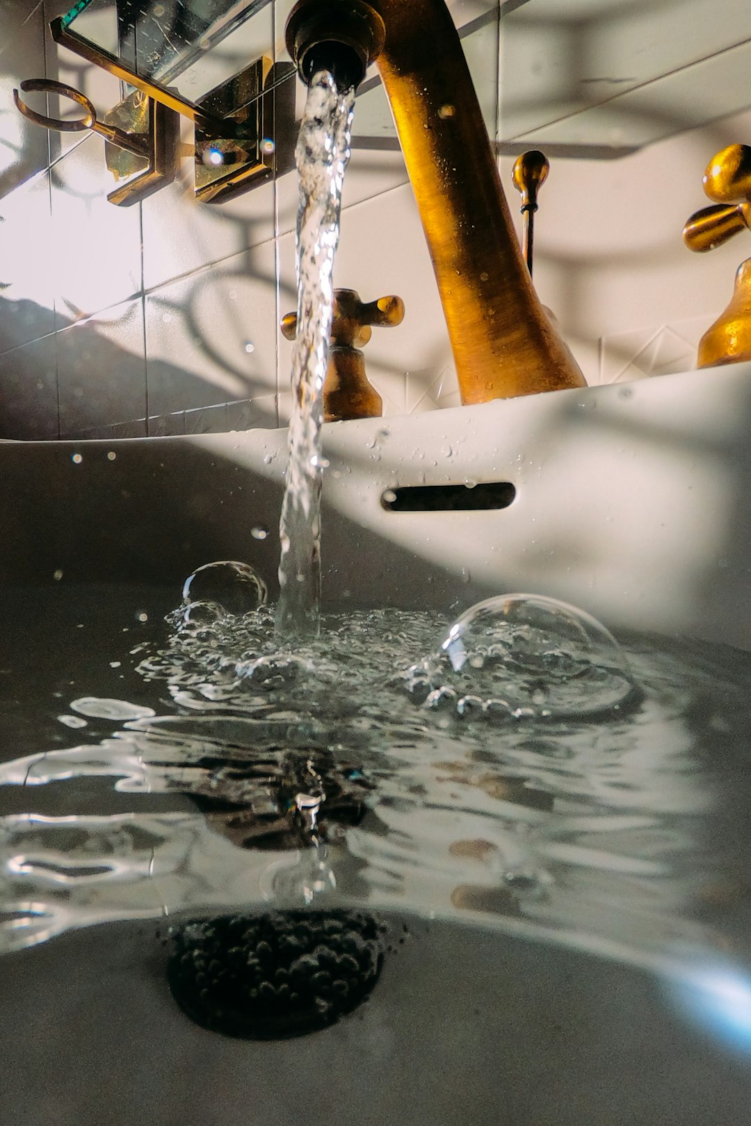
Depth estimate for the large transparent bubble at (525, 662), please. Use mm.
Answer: ~152 millimeters
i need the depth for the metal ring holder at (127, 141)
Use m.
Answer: ~0.358 meters
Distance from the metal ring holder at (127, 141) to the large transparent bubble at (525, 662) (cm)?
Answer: ~32.7 centimeters
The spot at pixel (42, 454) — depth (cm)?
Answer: ~24.7 centimeters
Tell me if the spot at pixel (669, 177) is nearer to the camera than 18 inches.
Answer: yep
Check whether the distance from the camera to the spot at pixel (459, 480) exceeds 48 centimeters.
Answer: nope
